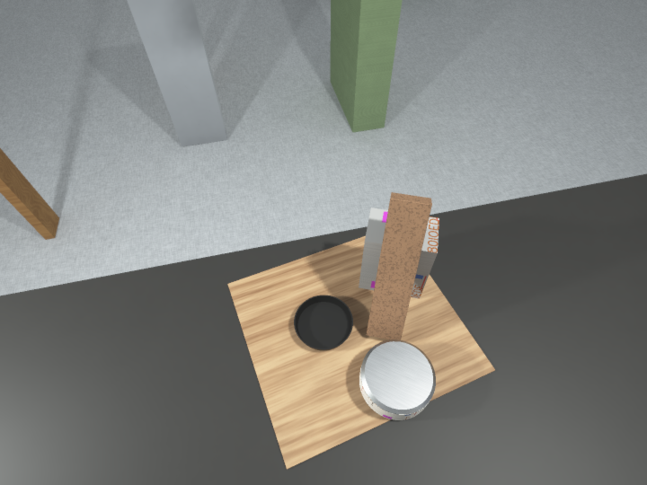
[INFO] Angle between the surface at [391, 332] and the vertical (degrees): 26
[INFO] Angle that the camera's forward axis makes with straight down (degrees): 37
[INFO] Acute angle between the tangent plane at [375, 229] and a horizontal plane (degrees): 0
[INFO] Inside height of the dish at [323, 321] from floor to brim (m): 0.011
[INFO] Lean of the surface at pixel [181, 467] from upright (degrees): 90
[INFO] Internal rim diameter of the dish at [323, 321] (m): 0.074
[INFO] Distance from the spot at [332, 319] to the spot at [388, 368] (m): 0.104
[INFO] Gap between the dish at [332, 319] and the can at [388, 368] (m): 0.033
